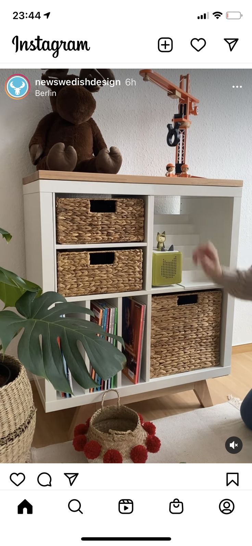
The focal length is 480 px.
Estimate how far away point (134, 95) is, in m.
1.949
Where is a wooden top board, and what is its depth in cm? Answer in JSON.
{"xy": [129, 178], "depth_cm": 166.4}
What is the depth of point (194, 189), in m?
1.786
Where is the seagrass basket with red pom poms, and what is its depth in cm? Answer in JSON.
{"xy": [116, 436], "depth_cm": 156.5}
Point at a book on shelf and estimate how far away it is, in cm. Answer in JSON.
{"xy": [109, 327], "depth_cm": 173.8}
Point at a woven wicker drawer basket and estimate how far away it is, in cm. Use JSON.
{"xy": [99, 220], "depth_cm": 165.9}
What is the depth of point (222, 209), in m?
1.943
